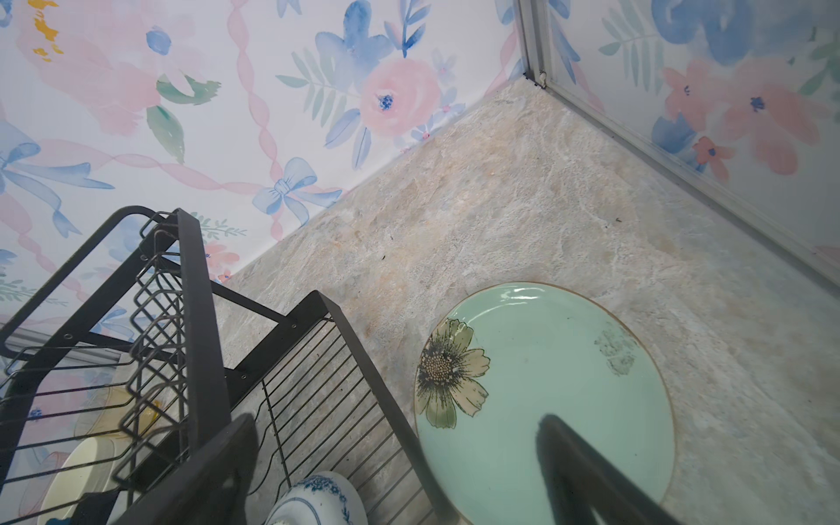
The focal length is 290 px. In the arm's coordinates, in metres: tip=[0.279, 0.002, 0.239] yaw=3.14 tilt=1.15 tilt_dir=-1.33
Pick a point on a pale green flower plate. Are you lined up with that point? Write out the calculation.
Pale green flower plate: pixel (545, 386)
Spot straight below the gripper: (518, 464)
Error right in the image ≈ 0.038 m
Error up in the image ≈ 0.054 m
Image right, in the arm's axes = (cos(yaw), sin(yaw)) = (cos(3.14), sin(3.14)) = (-1.000, 0.002)
Image up, in the arm's axes = (-sin(yaw), cos(yaw)) = (-0.002, -1.000)
Move = error right × image right + error up × image up = 0.038 × (-1.000, 0.002) + 0.054 × (-0.002, -1.000) = (-0.038, -0.054) m
Goal = tip + move = (0.279, 0.002) + (-0.038, -0.054) = (0.241, -0.052) m
Length of the move = √((-0.038)² + (-0.054)²) = 0.066 m
Lined up (within 0.02 m)? 0.066 ≥ 0.02, so no
